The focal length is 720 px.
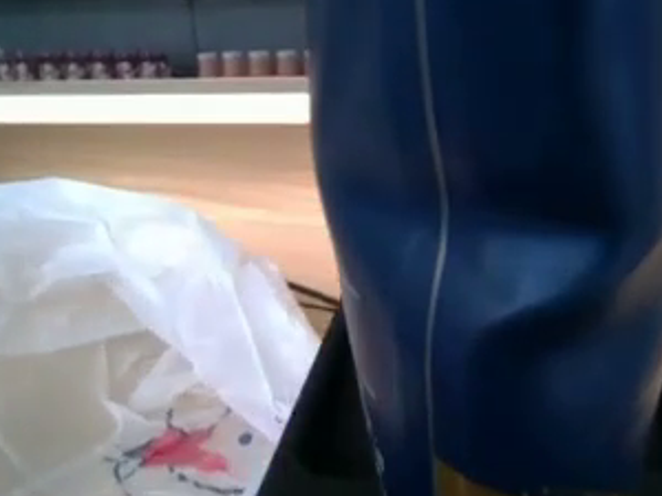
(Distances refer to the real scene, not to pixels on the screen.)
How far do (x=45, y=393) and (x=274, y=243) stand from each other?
0.220 meters

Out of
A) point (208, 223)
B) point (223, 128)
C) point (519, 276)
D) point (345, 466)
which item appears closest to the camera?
point (519, 276)

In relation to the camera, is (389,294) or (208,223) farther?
(208,223)

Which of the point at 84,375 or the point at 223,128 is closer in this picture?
the point at 84,375

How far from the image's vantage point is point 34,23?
2.085 m

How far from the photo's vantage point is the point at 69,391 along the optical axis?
1.414 ft

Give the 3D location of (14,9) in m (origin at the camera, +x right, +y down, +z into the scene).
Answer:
(-0.854, -0.644, 2.086)

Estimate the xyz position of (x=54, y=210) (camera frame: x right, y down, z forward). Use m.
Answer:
(-0.146, -0.019, 0.401)

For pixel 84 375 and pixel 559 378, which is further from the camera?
pixel 84 375

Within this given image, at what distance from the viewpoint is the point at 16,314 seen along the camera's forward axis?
1.368 ft

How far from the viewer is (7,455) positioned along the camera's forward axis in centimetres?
38.9

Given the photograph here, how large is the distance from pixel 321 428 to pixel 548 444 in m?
0.037

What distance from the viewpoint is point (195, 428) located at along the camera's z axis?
415mm

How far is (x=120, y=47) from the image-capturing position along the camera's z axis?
2.047m

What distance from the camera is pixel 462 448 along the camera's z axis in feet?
0.193

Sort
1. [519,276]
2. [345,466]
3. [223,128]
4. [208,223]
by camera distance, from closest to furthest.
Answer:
[519,276] → [345,466] → [208,223] → [223,128]

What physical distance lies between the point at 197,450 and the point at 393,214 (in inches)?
14.59

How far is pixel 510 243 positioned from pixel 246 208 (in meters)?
0.543

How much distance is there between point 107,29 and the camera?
2.040m

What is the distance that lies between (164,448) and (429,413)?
371mm

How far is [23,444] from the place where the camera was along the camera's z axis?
1.308 ft

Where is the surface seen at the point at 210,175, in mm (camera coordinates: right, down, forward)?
(-94, -56, 585)

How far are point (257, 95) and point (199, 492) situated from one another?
216 millimetres
